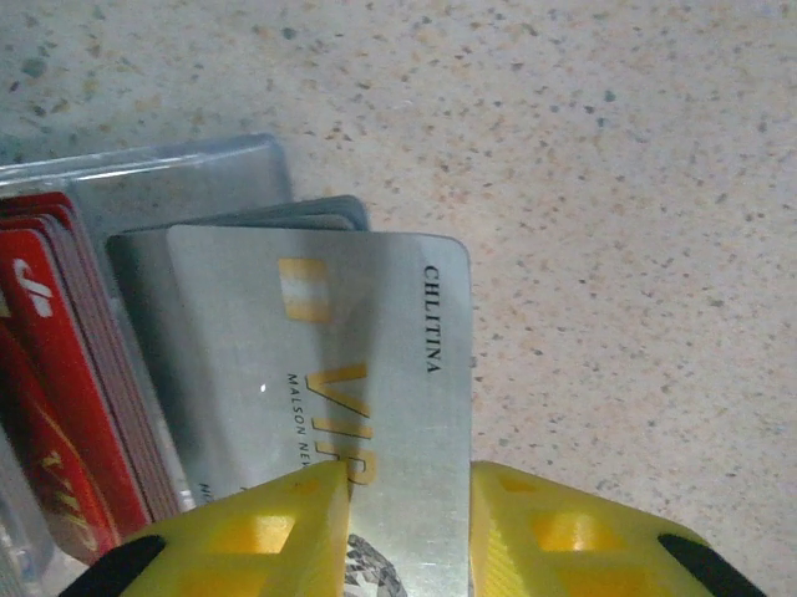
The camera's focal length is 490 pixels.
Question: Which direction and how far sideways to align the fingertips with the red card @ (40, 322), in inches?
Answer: Should be 2.5 in to the left.

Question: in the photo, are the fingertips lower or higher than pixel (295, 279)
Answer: In the photo, the fingertips appear lower than pixel (295, 279).

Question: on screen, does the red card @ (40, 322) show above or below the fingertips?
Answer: The red card @ (40, 322) appears above the fingertips in the image.

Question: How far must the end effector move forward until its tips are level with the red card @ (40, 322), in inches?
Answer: Still 0.2 in.

